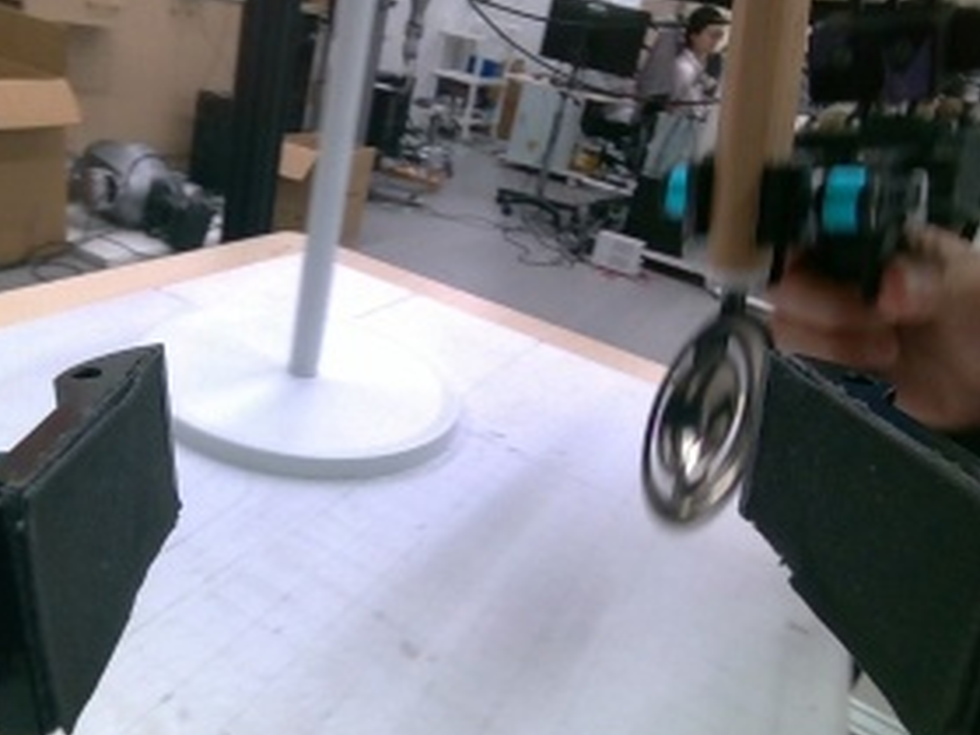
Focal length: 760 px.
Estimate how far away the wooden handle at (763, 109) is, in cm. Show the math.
Physical span ≈ 1.9 cm
Edges: (721, 104), (791, 113)
Span in pixels = √((791 - 721)² + (113 - 104)²) = 71 px
Distance from the camera = focal length · physical span / span in pixels = 760 · 1.9 / 71 = 20.3 cm
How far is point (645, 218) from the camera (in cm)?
346.3
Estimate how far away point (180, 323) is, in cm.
52.4
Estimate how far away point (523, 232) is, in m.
3.666
